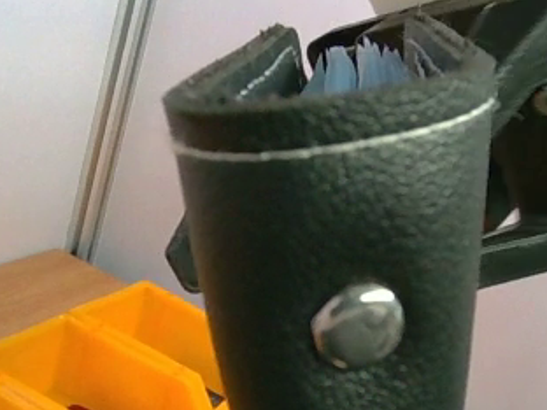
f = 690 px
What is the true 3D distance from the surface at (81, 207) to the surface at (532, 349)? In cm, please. 60.0cm
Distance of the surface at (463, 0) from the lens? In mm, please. 183mm
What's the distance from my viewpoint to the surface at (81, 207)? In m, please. 0.943m
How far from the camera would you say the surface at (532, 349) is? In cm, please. 73.9cm
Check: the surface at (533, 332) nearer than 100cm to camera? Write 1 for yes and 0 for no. 1
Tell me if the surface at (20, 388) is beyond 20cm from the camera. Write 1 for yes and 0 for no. 1
